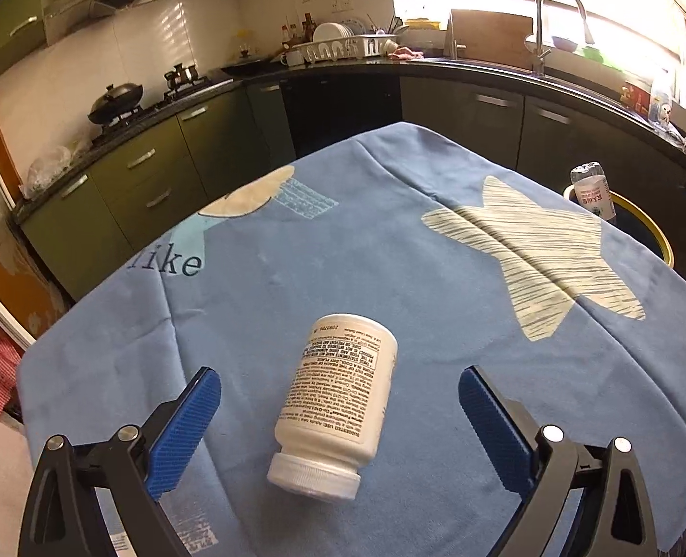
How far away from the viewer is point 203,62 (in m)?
1.353

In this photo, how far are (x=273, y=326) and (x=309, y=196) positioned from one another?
153 mm

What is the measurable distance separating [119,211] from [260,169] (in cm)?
78.9

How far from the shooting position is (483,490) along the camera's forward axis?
0.107 m

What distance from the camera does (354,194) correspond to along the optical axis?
0.299 metres

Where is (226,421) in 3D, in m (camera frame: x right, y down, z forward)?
(-0.068, 0.083, 0.149)

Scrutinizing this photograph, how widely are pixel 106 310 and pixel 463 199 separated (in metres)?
0.364

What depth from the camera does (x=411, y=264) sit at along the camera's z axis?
8.72 inches

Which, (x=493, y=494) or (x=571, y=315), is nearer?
(x=493, y=494)

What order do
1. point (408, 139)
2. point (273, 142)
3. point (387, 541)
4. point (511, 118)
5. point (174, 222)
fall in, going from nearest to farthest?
point (387, 541), point (408, 139), point (511, 118), point (174, 222), point (273, 142)

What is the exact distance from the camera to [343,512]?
0.360 ft

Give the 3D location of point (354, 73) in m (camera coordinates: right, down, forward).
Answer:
(0.045, -0.711, 0.849)

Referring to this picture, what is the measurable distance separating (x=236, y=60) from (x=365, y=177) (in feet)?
5.260

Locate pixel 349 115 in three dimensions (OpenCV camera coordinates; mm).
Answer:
(28, -615, 999)

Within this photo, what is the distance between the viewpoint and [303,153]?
4.277 feet

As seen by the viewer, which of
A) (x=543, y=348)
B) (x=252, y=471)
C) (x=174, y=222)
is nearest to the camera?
(x=252, y=471)

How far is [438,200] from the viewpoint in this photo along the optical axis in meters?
0.278

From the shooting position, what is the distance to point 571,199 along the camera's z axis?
0.364 m

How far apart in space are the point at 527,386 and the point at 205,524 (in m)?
0.198

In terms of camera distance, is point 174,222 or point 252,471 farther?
point 174,222

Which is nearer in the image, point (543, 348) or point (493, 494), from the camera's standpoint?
point (493, 494)

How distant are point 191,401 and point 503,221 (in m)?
0.277

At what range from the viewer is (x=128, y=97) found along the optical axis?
91.6 cm
